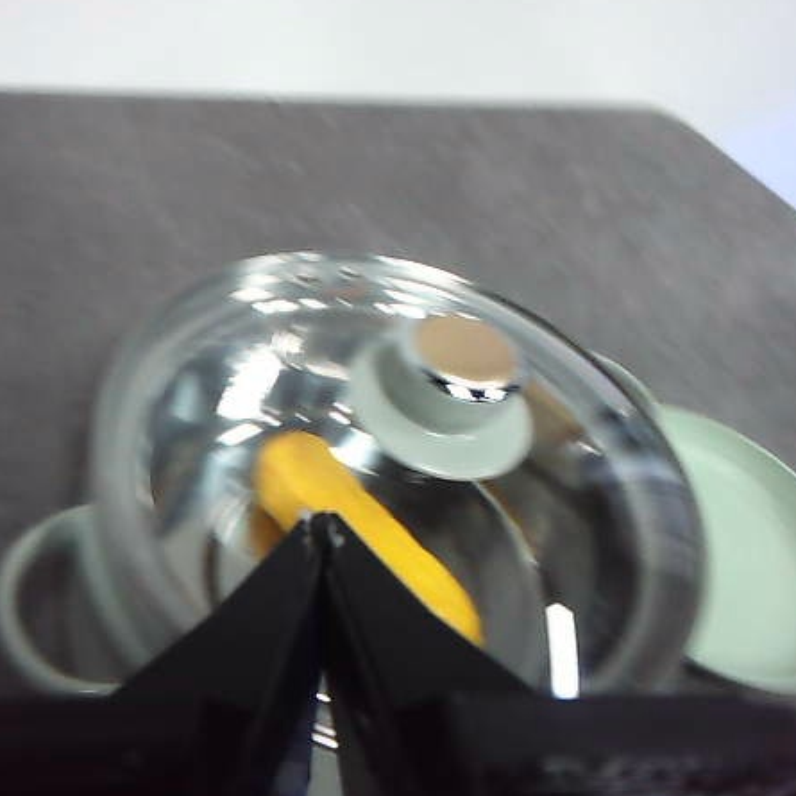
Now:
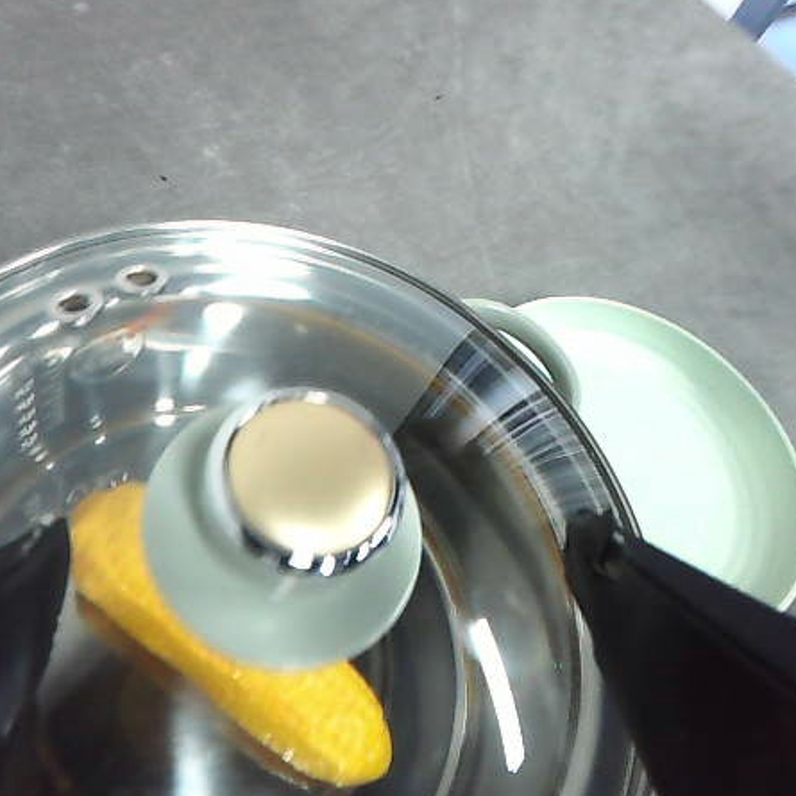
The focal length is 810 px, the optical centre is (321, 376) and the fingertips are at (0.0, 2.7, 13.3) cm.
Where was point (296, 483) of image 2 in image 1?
[455, 357]
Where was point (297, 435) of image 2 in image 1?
[457, 334]
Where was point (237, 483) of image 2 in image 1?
[419, 352]
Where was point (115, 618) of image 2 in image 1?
[278, 518]
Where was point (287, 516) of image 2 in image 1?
[449, 370]
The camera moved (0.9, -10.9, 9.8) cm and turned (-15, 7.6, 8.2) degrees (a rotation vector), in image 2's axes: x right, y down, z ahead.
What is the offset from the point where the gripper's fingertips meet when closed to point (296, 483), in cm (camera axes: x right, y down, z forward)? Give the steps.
In image 1: (455, 357)
Lens distortion: small
Without the rotation = (455, 357) rotated by (15, -7.6, -8.2) degrees = (330, 128)
Parallax in y = 128 - 483 = -355 px
Pixels from centre = 128 - 376 = -248 px
Depth = (focal length * move down - pixels from centre * move ahead) / parallax = (810 * (-10.9) - (-248) * 9.8) / (-355) = (-8829 - (-2430.4)) / (-355) = -6398.6 / (-355) = 18.0 cm
Right of the camera = (x - centre x) * depth / focal length = (296 - 321) * 18.0 / 810 = -0.6 cm
Down from the camera = (y - centre y) * depth / focal length = (483 - 376) * 18.0 / 810 = 2.4 cm
From the fingertips = (right, down, depth) - fingertips = (-0.6, 2.4, 18.0) - (0.0, 2.7, 13.3) = (-0.6, -0.3, 4.7) cm
Would the fingertips close on that exact spot? no
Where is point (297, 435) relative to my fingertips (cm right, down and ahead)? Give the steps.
In image 1: (457, 334)
Lens distortion: small
Without the rotation = (457, 334) rotated by (15, -7.6, -8.2) degrees = (329, 103)
Parallax in y = 103 - 435 = -332 px
Pixels from centre = 103 - 376 = -273 px
Depth = (focal length * move down - pixels from centre * move ahead) / parallax = (810 * (-10.9) - (-273) * 9.8) / (-332) = (-8829 - (-2675.4)) / (-332) = -6153.6 / (-332) = 18.5 cm
Right of the camera = (x - centre x) * depth / focal length = (297 - 321) * 18.5 / 810 = -0.5 cm
Down from the camera = (y - centre y) * depth / focal length = (435 - 376) * 18.5 / 810 = 1.3 cm
From the fingertips = (right, down, depth) - fingertips = (-0.5, 1.3, 18.5) - (0.0, 2.7, 13.3) = (-0.5, -1.4, 5.2) cm
Would the fingertips close on that exact spot? no
